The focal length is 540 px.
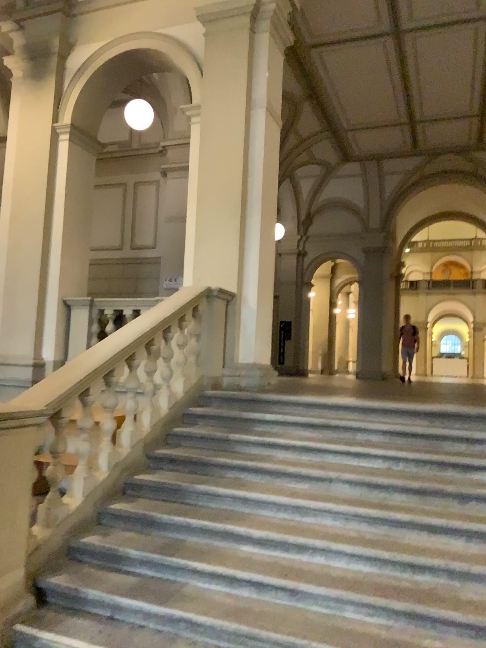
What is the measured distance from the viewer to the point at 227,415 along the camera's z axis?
4.88m

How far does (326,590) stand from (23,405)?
1.95 m

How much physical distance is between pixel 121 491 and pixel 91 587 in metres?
0.88

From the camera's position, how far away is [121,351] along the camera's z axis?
405cm

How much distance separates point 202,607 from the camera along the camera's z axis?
2.90 meters

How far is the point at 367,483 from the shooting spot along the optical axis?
3785 mm

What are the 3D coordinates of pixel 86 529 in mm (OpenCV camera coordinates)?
(-1045, 1368, 3588)

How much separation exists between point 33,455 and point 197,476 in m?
1.33

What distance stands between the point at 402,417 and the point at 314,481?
1092mm

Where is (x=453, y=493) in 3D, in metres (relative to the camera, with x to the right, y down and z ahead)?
(1.37, 1.13, 3.57)

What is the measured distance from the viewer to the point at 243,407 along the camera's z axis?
4996mm

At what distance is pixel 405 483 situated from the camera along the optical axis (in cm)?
373

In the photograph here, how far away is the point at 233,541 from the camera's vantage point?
338 centimetres

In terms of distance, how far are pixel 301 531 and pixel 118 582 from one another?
1.13 m

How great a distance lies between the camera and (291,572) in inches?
122

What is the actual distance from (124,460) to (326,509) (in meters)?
1.58

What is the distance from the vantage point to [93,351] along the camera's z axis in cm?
387

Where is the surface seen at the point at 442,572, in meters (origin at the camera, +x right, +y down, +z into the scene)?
(1.09, 1.37, 2.98)
